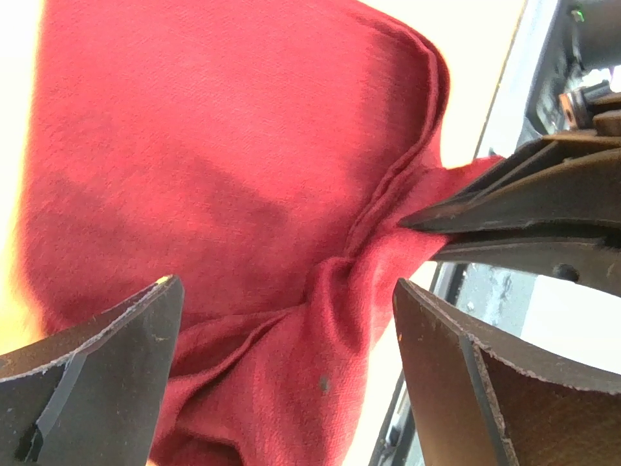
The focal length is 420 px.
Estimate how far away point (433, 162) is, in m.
0.245
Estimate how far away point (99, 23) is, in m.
0.142
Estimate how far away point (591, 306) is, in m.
0.493
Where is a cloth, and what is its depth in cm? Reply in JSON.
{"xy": [233, 164], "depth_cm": 18.0}
